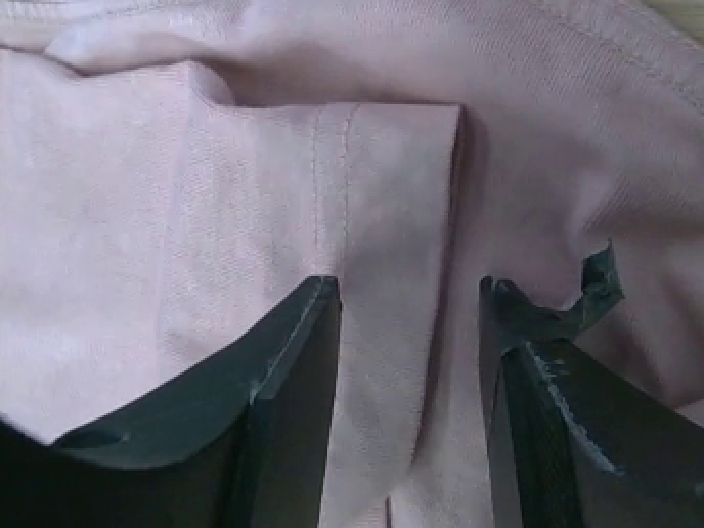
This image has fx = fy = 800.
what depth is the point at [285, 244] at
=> 0.162 m
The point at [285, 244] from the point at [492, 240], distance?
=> 0.042 m
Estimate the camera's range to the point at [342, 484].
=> 0.164 m
